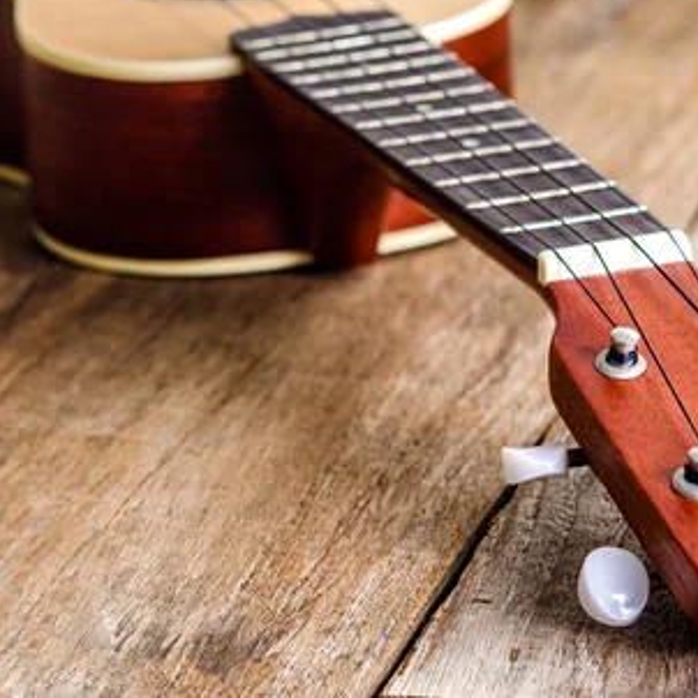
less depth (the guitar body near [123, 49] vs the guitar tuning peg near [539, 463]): guitar tuning peg
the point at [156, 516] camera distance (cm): 68.5
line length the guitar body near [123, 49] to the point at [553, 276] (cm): 17.1
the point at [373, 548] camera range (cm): 67.1
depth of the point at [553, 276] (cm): 67.6
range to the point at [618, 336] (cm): 64.7
